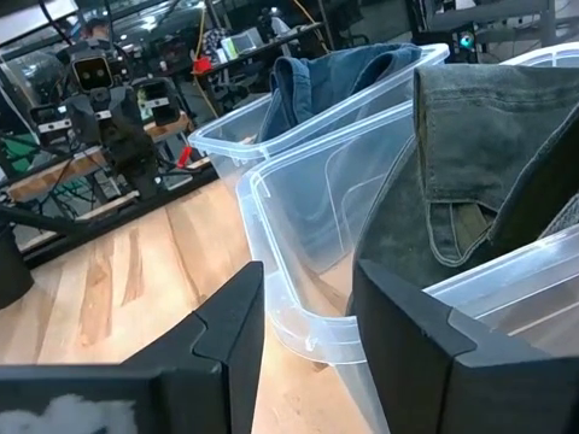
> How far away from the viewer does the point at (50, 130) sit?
approximately 50.4cm
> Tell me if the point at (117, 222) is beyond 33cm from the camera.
yes
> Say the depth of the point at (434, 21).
approximately 335.1cm
